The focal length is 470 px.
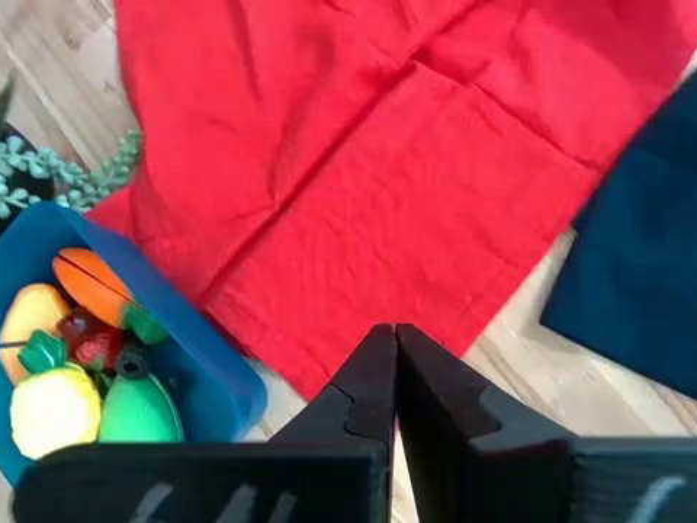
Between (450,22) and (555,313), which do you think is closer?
(555,313)

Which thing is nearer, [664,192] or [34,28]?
[664,192]

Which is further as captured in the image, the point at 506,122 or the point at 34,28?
the point at 34,28

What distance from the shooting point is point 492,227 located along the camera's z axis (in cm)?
29.1

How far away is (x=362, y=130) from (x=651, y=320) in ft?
0.676

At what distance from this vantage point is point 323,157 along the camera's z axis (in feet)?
1.034

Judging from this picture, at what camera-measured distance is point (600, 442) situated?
3.5 cm

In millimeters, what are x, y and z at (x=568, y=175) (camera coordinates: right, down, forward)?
(135, -53, 286)

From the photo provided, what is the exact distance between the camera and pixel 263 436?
0.302m

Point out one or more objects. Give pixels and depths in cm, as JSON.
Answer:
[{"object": "orange carrot", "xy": [96, 285], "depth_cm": 29.5}]

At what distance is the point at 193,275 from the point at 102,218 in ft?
0.269

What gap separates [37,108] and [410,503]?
0.406 m

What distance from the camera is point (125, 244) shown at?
317mm

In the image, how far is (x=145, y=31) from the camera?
366 mm

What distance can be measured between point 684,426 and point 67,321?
14.37 inches

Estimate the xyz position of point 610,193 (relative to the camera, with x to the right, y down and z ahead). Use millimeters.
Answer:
(154, -40, 275)

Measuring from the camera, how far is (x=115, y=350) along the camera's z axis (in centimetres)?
30.4

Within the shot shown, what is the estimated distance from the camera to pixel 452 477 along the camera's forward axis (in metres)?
0.063
